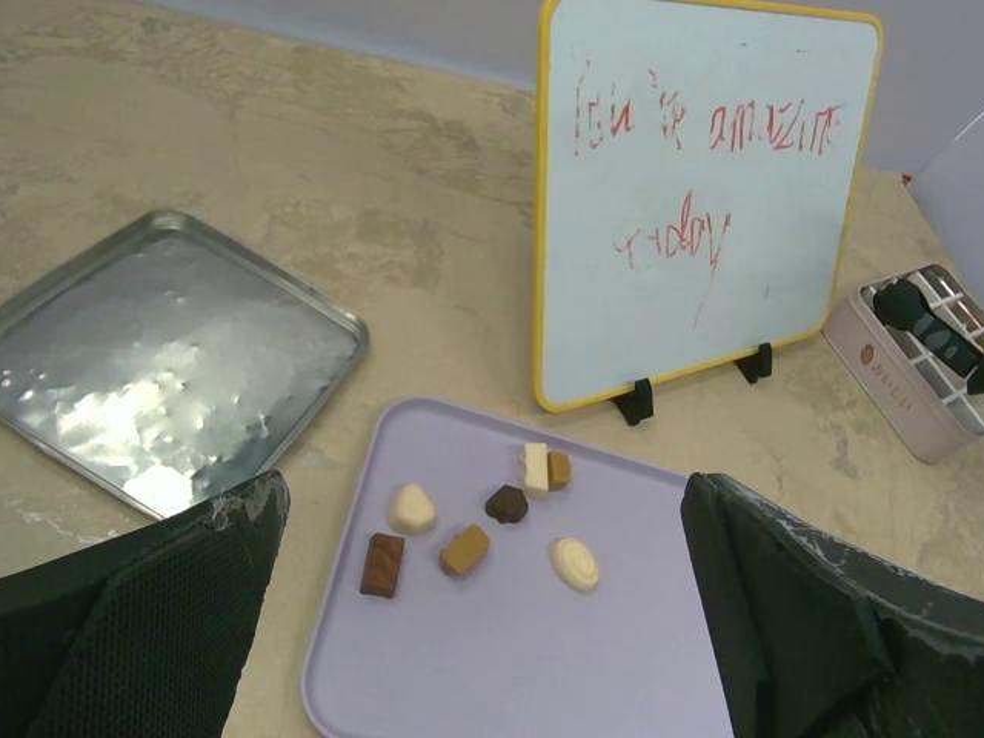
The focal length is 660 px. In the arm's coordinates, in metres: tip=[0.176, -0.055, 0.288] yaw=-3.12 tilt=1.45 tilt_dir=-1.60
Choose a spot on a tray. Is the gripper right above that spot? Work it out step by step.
Tray: pixel (565, 663)
Spot straight below the gripper: (352, 692)
Offset right in the image ≈ 0.128 m
Offset up in the image ≈ 0.024 m
Image right, in the arm's axes = (cos(yaw), sin(yaw)) = (cos(-3.12), sin(-3.12)) = (-1.000, -0.022)
Image up, in the arm's axes = (-sin(yaw), cos(yaw)) = (0.022, -1.000)
Move = offset right × image right + offset up × image up = 0.128 × (-1.000, -0.022) + 0.024 × (0.022, -1.000) = (-0.127, -0.027) m
Goal = tip + move = (0.176, -0.055) + (-0.127, -0.027) = (0.049, -0.082) m
Distance to move = √((-0.127)² + (-0.027)²) = 0.130 m
Lined up (within 0.02 m)? 0.130 ≥ 0.02, so no
